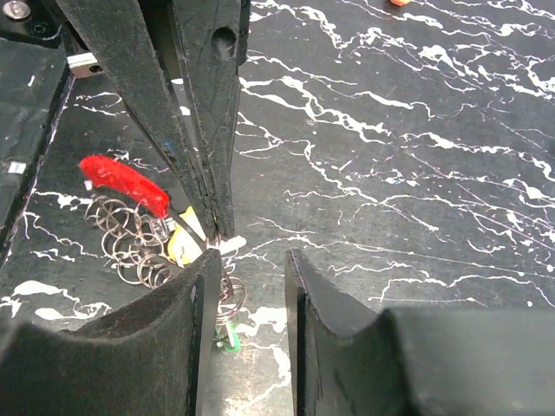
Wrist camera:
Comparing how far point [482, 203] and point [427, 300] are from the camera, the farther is point [482, 203].
